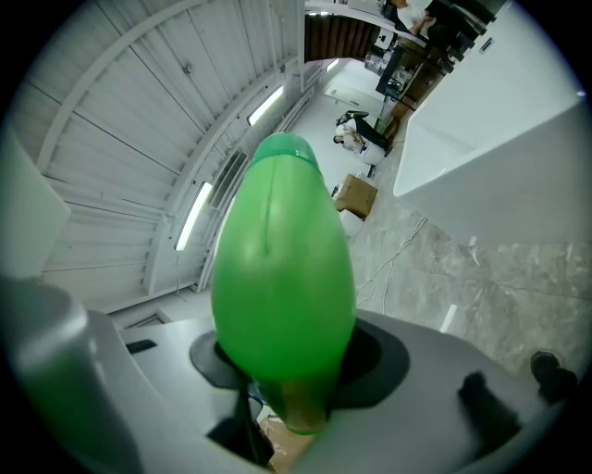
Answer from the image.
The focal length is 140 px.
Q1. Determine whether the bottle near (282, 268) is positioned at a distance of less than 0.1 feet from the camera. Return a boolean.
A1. false

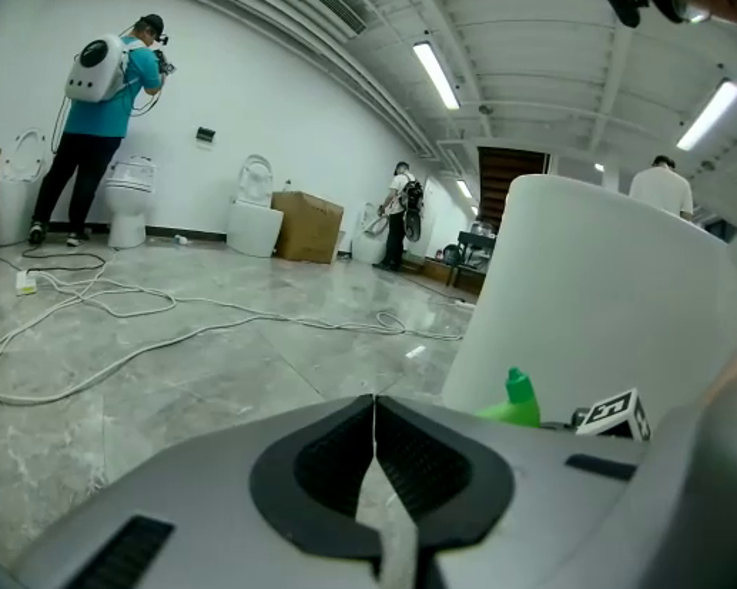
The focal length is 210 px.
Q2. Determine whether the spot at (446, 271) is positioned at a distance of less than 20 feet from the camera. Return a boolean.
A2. true

